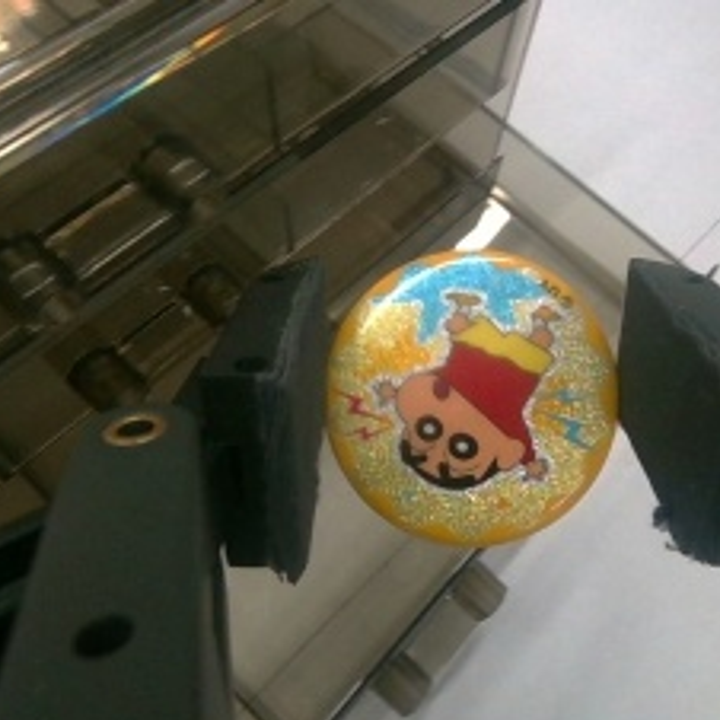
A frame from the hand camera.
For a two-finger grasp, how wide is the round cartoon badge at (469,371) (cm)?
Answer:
Around 3.9 cm across.
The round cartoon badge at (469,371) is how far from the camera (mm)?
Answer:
The round cartoon badge at (469,371) sits about 92 mm away.
